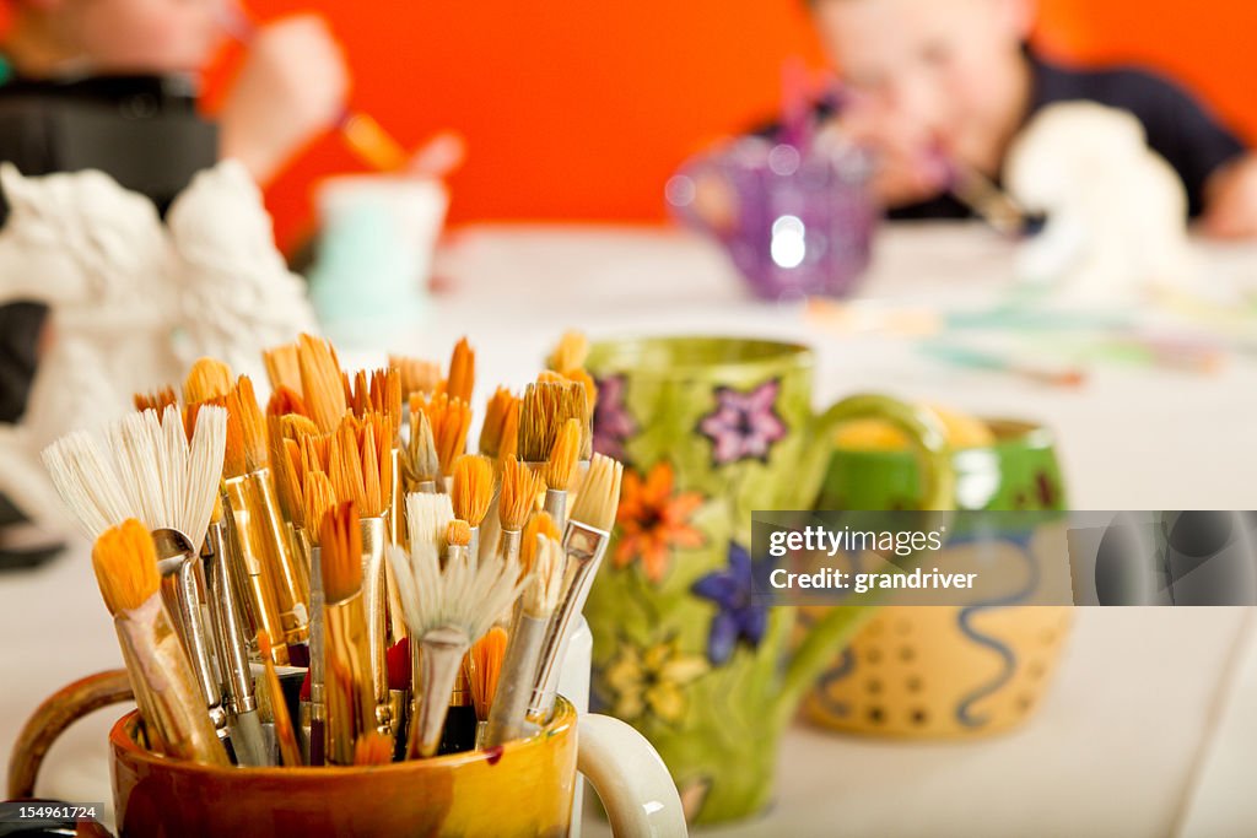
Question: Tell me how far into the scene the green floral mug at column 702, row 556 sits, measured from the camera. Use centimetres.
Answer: approximately 64.6 cm

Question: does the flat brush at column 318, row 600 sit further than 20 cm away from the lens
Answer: yes

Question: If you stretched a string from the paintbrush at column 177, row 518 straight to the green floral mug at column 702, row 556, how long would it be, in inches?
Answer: approximately 8.8 in

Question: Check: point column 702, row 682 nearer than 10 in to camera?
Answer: no

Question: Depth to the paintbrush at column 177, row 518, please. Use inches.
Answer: approximately 18.0 in

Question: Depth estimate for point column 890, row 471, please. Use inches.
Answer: approximately 28.1 in

